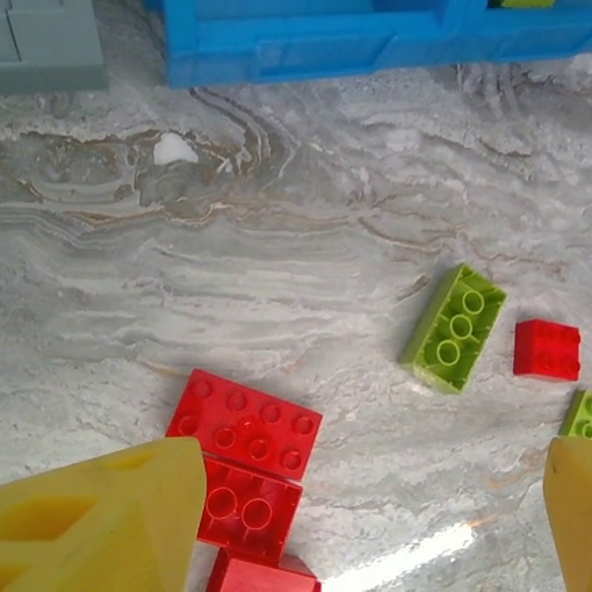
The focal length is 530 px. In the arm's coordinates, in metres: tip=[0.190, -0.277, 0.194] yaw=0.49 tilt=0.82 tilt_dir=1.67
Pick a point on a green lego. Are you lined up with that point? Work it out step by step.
Green lego: pixel (454, 327)
Spot straight below the gripper: (241, 444)
Offset right in the picture ≈ 0.110 m
Offset up in the picture ≈ 0.059 m
Picture right, in the arm's axes = (cos(yaw), sin(yaw)) = (cos(0.49), sin(0.49)) = (0.882, 0.471)
Picture up, in the arm's axes = (-sin(yaw), cos(yaw)) = (-0.471, 0.882)
Move = offset right * picture right + offset up * picture up = 0.110 * (0.882, 0.471) + 0.059 * (-0.471, 0.882) = (0.069, 0.104) m
New position = tip + move = (0.190, -0.277) + (0.069, 0.104) = (0.259, -0.173) m
Distance to move = sqrt(0.069^2 + 0.104^2) = 0.125 m
Lined up (within 0.02 m)? 0.125 >= 0.02, so no
